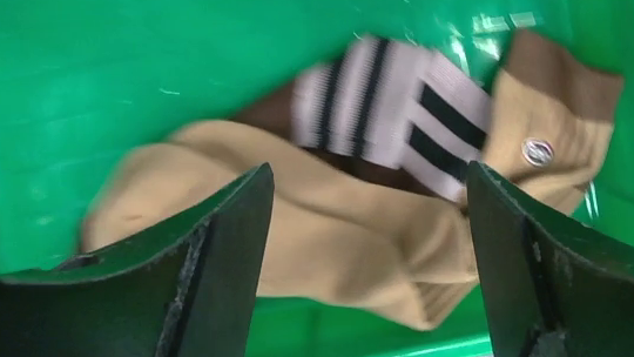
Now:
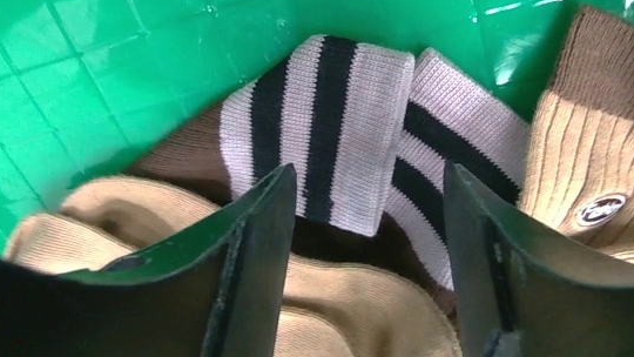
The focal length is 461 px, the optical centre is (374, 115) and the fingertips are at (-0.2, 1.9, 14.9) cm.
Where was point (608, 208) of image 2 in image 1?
[543, 153]
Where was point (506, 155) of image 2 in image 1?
[477, 115]
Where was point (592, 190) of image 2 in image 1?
[530, 137]
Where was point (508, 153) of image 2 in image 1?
[478, 114]
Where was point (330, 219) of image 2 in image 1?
[366, 154]
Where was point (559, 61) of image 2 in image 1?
[508, 60]
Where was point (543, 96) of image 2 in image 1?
[498, 80]
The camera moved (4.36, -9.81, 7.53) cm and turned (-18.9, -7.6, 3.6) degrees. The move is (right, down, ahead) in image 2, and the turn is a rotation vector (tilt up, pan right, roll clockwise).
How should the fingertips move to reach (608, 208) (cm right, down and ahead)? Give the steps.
Match in image 1: (543, 153)
Lens distortion: small
Without the rotation = (543, 153) rotated by (18.9, 7.6, -3.6) degrees = (621, -18)
Disparity in y = -18 − 208 = -226 px
Pixels from centre = -18 − 115 = -133 px
Depth = (focal length × move down − pixels from centre × move ahead) ÷ disparity = (461 × (-9.81) − (-133) × 7.53) ÷ (-226) = (-4522.41 − (-1001.49)) ÷ (-226) = -3520.92 ÷ (-226) = 15.6 cm
Right of the camera = (x − centre x) × depth ÷ focal length = (608 − 374) × 15.6 ÷ 461 = 7.9 cm
Down from the camera = (y − centre y) × depth ÷ focal length = (208 − 115) × 15.6 ÷ 461 = 3.1 cm
Offset = (right, down, depth) − fingertips = (7.9, 3.1, 15.6) − (-0.2, 1.9, 14.9) = (8.1, 1.2, 0.7) cm
Is that point where the fingertips would close? no
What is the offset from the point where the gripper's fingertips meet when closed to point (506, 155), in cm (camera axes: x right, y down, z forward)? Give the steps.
Match in image 1: (477, 115)
Lens distortion: small
Without the rotation = (477, 115) rotated by (18.9, 7.6, -3.6) degrees = (547, -56)
Disparity in y = -56 − 155 = -211 px
Pixels from centre = -56 − 115 = -171 px
Depth = (focal length × move down − pixels from centre × move ahead) ÷ disparity = (461 × (-9.81) − (-171) × 7.53) ÷ (-211) = (-4522.41 − (-1287.63)) ÷ (-211) = -3234.78 ÷ (-211) = 15.3 cm
Right of the camera = (x − centre x) × depth ÷ focal length = (506 − 374) × 15.3 ÷ 461 = 4.4 cm
Down from the camera = (y − centre y) × depth ÷ focal length = (155 − 115) × 15.3 ÷ 461 = 1.3 cm
Offset = (right, down, depth) − fingertips = (4.4, 1.3, 15.3) − (-0.2, 1.9, 14.9) = (4.6, -0.6, 0.4) cm
Is that point where the fingertips would close? maybe
